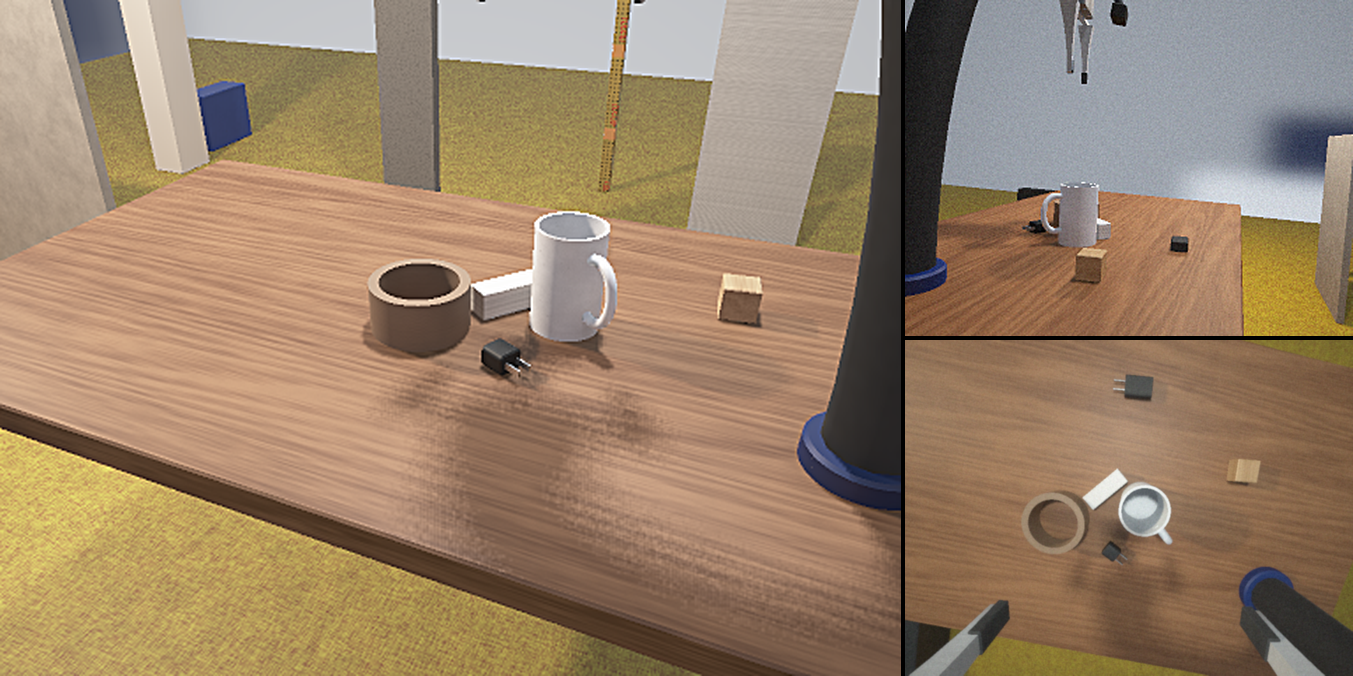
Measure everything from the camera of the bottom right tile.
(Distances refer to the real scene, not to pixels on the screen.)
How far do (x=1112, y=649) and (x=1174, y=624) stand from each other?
13.0 centimetres

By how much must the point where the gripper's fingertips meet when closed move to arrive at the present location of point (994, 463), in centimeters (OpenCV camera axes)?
(-22.2, -12.3, 26.9)

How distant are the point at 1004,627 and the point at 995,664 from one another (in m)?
1.147

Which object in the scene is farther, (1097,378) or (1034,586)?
(1034,586)

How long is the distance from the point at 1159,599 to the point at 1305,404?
41.1 cm

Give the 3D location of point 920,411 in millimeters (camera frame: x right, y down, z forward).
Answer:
(-335, -155, 363)

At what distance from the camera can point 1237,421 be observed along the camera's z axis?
1.216ft

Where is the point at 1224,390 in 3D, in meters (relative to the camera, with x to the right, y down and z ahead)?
(0.154, -0.189, 0.363)

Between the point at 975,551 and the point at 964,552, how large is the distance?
2.1 cm

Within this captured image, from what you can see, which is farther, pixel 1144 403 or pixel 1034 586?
pixel 1034 586

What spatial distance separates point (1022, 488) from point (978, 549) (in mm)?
137

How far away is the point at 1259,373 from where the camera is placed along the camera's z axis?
35.9 centimetres

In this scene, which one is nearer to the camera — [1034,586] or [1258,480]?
[1258,480]

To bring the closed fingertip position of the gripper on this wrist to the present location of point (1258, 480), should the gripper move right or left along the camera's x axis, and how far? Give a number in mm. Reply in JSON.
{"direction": "right", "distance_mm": 223}

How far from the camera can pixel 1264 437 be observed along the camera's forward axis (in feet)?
1.230

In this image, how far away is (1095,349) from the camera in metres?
0.352

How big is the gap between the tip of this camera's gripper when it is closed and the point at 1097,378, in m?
0.360

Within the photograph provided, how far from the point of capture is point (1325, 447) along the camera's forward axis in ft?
1.242

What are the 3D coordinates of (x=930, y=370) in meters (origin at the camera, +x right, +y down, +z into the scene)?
(-0.311, -0.214, 0.354)

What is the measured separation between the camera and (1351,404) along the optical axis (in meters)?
0.369

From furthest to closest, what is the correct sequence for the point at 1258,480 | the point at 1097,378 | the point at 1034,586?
the point at 1034,586 → the point at 1258,480 → the point at 1097,378

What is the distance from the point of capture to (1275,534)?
401mm

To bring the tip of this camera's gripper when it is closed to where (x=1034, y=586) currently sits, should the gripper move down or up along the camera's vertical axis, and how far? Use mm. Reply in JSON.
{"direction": "down", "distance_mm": 93}

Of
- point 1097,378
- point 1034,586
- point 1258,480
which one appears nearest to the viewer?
point 1097,378

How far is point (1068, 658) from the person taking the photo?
1.240m

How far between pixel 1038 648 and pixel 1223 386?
144.1 centimetres

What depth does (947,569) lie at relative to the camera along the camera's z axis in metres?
0.405
